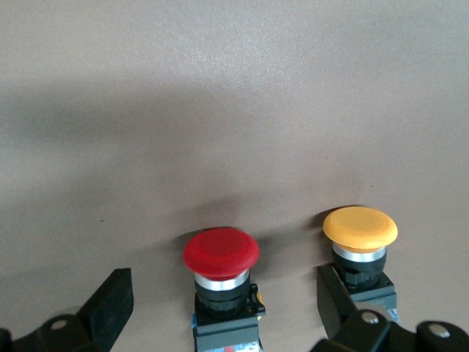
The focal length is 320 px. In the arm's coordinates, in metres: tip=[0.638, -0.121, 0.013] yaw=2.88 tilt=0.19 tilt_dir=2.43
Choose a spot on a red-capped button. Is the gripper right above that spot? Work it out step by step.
Red-capped button: pixel (219, 254)
Going straight down, the gripper lands at: (224, 272)
Gap right in the picture: about -0.004 m
Gap up in the picture: about 0.014 m
Picture right, in the arm's axes = (cos(yaw), sin(yaw)) = (cos(2.88), sin(2.88)) = (-0.966, 0.259)
Picture up, in the arm's axes = (-sin(yaw), cos(yaw)) = (-0.259, -0.966)
Move = gap right * picture right + gap up * picture up = -0.004 * (-0.966, 0.259) + 0.014 * (-0.259, -0.966) = (0.000, -0.015) m
Goal = tip + move = (0.638, -0.121) + (0.000, -0.015) = (0.638, -0.136) m
Length of the move = sqrt(0.000^2 + (-0.015)^2) = 0.015 m
Lined up (within 0.02 m)? 0.015 < 0.02, so yes
